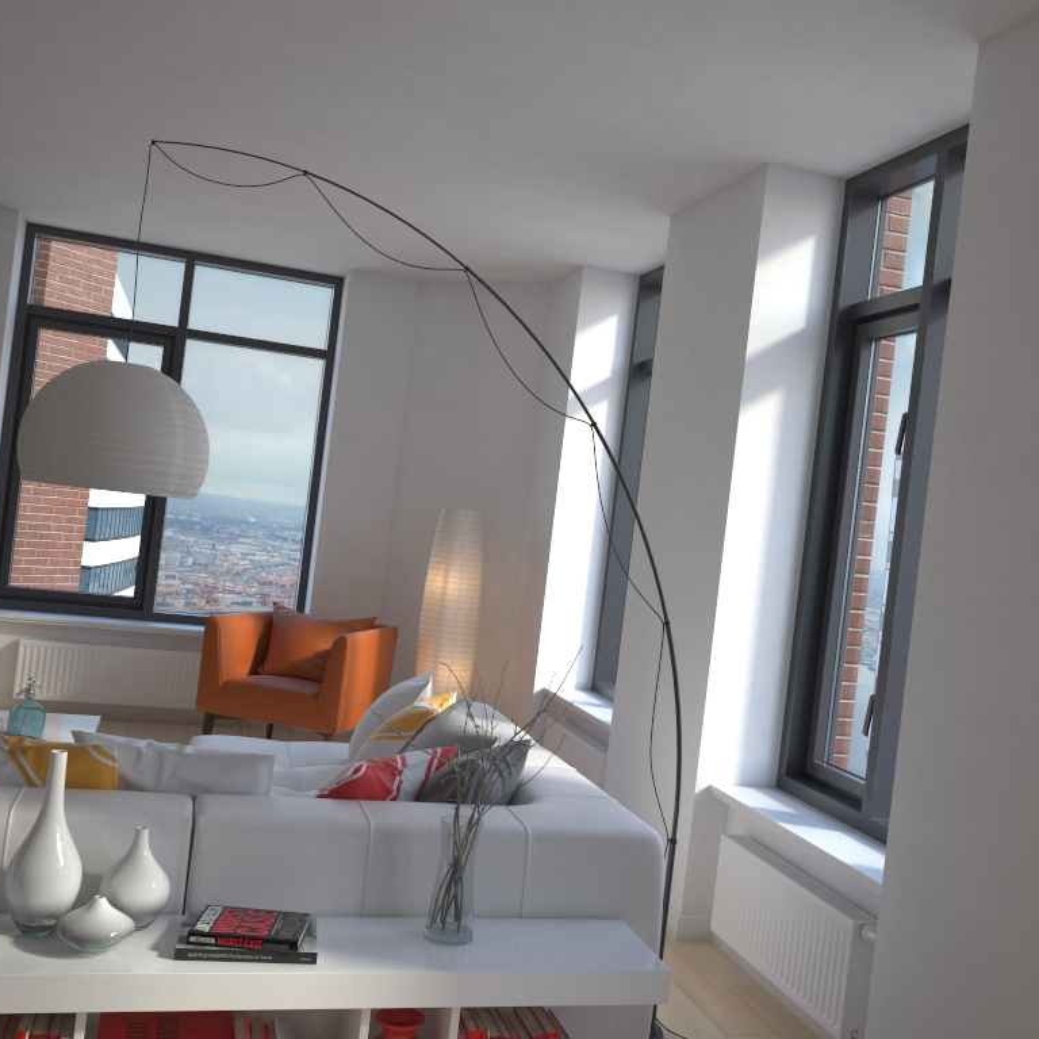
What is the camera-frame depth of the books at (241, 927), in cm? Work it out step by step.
Edge pixels: (191, 925), (306, 934)
Real size across the view: about 26.0 cm
Size in pixels = sqrt((306 - 191)^2 + (934 - 925)^2) = 115 px
Focal length: about 1200 px
Distance = focal length * real size / size in pixels = 1200 * 26.0 / 115 = 271.3 cm
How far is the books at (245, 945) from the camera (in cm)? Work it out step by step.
Edge pixels: (179, 932), (316, 937)
Real size across the view: about 31.2 cm
Size in pixels = sqrt((316 - 179)^2 + (937 - 932)^2) = 137 px
Distance = focal length * real size / size in pixels = 1200 * 31.2 / 137 = 273.3 cm
